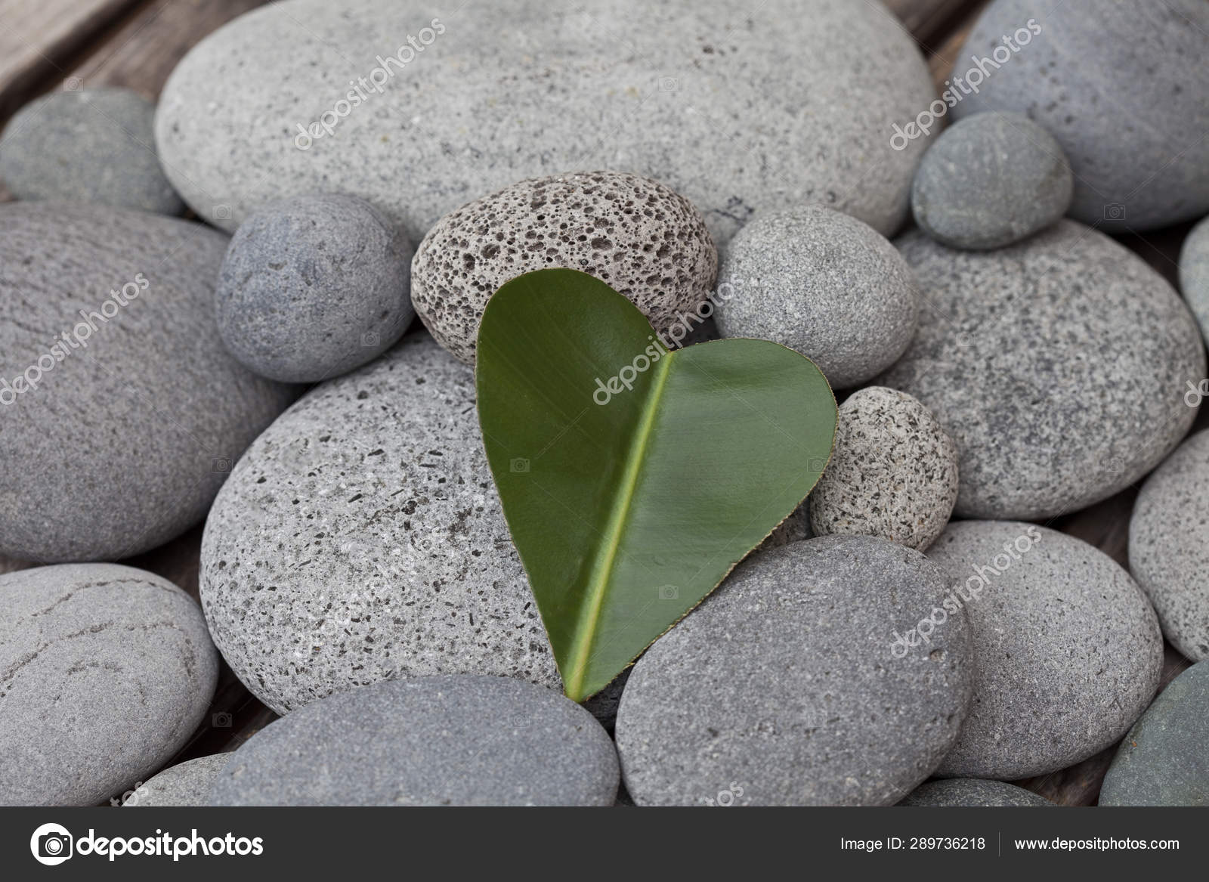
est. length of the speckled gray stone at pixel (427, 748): 7 cm
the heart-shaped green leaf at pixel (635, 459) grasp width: 7 cm
